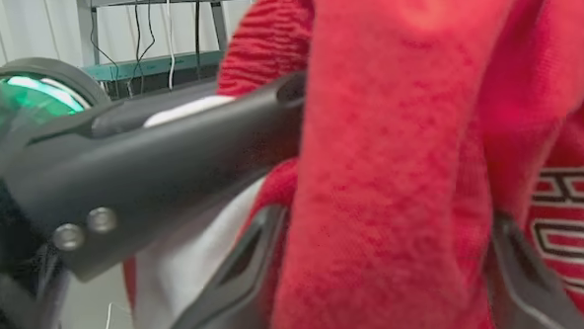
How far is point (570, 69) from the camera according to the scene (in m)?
0.078

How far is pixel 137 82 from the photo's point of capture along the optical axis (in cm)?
177.5

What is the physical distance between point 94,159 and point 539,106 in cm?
8.3

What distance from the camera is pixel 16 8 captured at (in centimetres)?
224.7

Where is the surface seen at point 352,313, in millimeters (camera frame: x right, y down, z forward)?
(10, 26, 84)

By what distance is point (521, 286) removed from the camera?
7.8 centimetres

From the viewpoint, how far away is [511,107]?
0.278 ft

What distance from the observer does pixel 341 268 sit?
8.2 cm

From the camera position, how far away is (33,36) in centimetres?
226.5

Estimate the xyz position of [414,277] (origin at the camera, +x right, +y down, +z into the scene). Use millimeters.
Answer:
(21, 19, 80)

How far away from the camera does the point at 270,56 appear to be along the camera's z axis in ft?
0.385

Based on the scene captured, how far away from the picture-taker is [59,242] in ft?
0.325

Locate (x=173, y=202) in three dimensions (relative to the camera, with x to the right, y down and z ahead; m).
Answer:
(-0.023, 0.008, 0.102)

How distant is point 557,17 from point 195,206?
0.256ft
